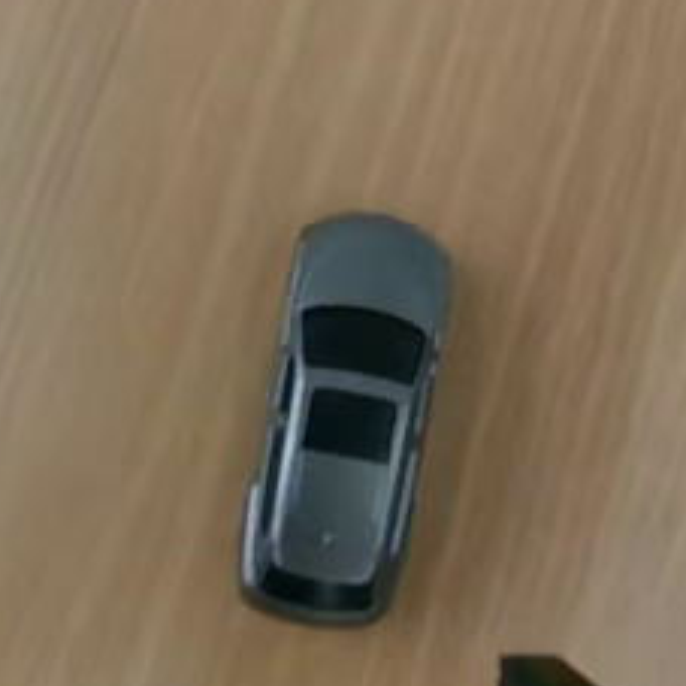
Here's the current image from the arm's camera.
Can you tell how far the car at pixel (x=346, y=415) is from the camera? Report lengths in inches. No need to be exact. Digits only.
7
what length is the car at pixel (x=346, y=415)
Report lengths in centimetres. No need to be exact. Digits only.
7
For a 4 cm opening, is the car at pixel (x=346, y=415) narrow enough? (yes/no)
Yes.
